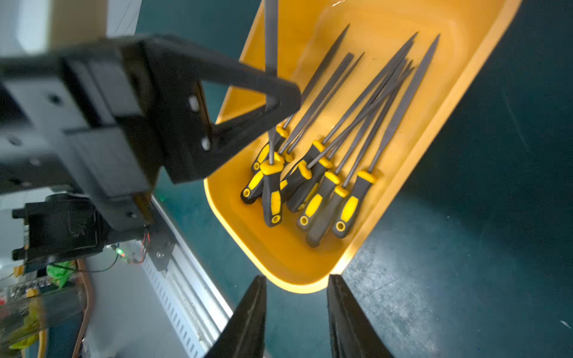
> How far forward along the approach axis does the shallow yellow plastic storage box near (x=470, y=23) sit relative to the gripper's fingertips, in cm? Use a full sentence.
Depth-wise, along the approach, the shallow yellow plastic storage box near (x=470, y=23) lies in front of the fingers by 12.3 centimetres.
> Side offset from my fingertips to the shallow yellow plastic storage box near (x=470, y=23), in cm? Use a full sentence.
Lining my fingers up with the shallow yellow plastic storage box near (x=470, y=23) takes a sideways move of 13.7 centimetres to the right.
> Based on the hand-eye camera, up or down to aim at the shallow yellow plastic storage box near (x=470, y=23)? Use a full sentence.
In the gripper's camera frame, the direction toward the shallow yellow plastic storage box near (x=470, y=23) is up.
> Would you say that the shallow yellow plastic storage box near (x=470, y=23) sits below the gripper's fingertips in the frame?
No.
